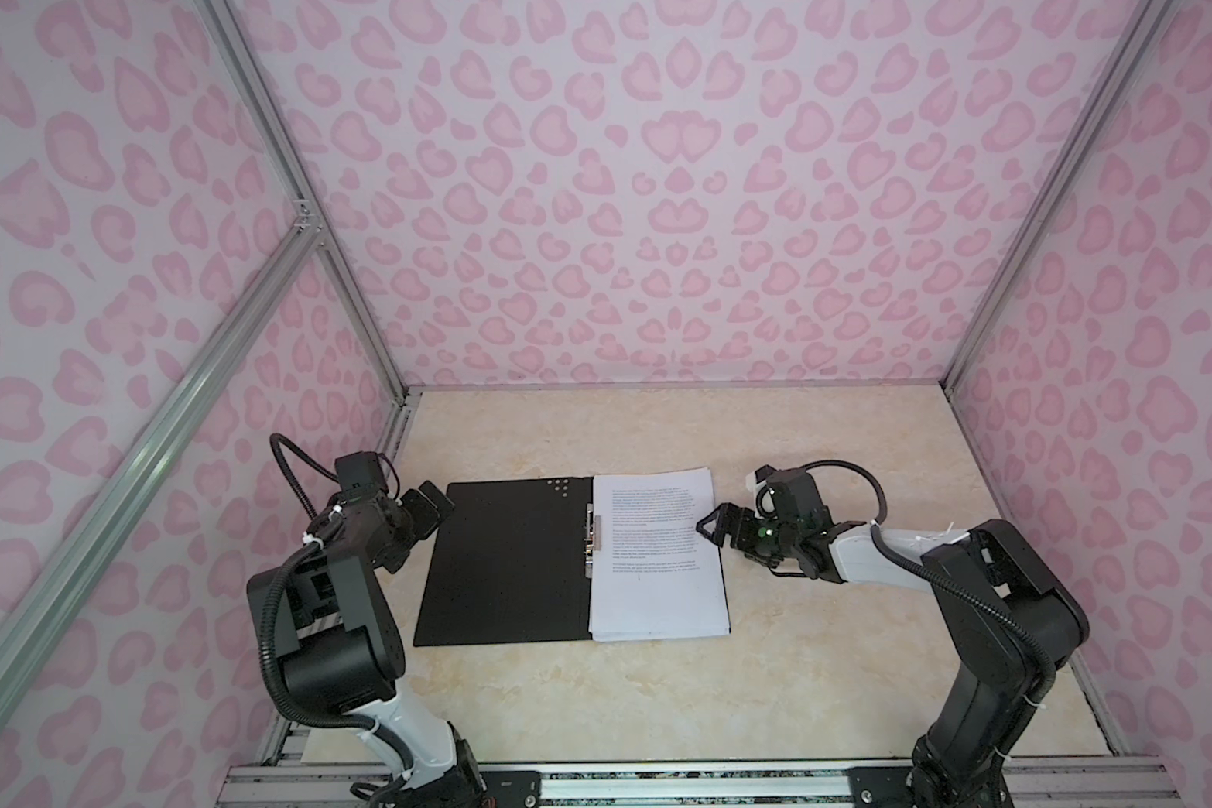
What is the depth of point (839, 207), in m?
0.97
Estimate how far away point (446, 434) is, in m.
1.18
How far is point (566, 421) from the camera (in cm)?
118.4
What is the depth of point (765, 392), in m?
1.23
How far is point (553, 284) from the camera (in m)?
1.08
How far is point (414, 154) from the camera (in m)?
0.90
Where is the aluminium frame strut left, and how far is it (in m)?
(97, 528), 0.563 m
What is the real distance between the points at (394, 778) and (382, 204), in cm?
83.9
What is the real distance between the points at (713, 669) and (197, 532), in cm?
72.0
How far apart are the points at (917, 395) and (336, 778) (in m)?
1.21
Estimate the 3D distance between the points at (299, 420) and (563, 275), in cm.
51.2
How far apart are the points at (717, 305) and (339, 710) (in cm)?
88.7
